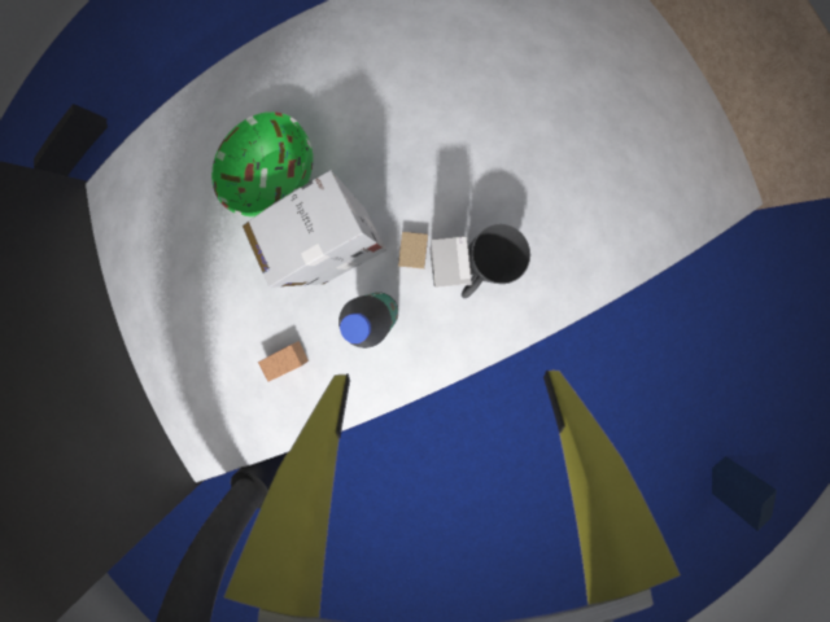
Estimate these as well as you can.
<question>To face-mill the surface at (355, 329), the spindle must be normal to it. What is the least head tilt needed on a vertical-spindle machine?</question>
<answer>0°.</answer>
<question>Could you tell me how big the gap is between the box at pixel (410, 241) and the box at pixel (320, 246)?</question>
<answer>0.9 inches.</answer>
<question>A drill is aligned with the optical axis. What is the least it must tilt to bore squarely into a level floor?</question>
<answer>6°.</answer>
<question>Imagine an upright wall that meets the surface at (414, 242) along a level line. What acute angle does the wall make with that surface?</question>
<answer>90°.</answer>
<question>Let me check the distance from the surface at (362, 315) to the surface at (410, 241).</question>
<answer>7.1 inches.</answer>
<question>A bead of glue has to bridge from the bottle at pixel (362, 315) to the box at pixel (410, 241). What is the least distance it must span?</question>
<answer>1.8 inches.</answer>
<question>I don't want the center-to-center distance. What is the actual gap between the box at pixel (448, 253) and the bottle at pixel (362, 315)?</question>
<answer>2.4 inches.</answer>
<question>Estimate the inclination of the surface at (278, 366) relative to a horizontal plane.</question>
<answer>0°.</answer>
